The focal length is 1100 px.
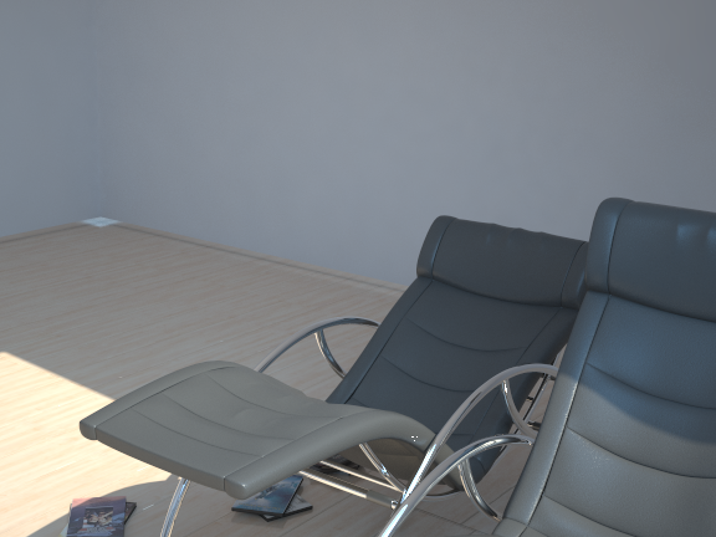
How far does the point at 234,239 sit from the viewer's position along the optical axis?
24.9ft

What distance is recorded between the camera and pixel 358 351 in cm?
573

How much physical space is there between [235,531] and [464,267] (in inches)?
51.7

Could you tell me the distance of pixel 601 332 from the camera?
10.8ft

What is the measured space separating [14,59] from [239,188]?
5.91ft

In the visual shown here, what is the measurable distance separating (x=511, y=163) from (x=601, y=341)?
3.03 m

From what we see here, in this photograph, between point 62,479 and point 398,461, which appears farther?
point 62,479

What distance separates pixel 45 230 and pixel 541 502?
18.7 ft

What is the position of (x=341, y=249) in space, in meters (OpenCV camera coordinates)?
(-0.11, -0.12, 7.05)

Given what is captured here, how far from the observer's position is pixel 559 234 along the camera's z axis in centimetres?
609

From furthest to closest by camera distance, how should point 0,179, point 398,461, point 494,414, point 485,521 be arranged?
1. point 0,179
2. point 485,521
3. point 494,414
4. point 398,461

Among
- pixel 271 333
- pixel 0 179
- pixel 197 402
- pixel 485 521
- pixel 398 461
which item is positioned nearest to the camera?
pixel 197 402

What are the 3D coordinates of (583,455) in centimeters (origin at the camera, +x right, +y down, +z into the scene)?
(64, 53, 314)

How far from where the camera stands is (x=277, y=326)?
609 centimetres

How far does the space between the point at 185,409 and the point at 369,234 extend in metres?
3.82

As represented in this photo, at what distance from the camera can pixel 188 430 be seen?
3018mm

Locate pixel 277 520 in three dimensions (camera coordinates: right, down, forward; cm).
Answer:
(-29, 89, 397)

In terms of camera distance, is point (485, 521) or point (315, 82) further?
point (315, 82)

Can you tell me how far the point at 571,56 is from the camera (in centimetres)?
584

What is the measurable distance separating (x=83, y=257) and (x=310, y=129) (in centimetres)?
177

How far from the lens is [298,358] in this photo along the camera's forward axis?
5.59m

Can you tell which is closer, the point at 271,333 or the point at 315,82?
the point at 271,333

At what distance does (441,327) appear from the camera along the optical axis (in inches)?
165
